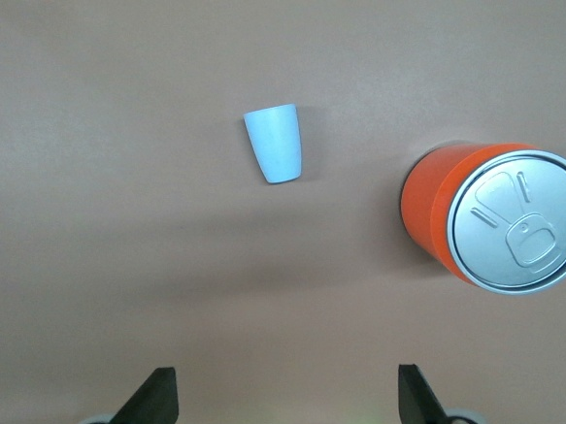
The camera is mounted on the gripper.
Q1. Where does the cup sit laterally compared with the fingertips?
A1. 4.3 cm to the left

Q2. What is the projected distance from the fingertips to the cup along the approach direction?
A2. 39.4 cm

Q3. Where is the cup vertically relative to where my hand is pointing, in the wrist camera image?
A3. 14.6 cm up

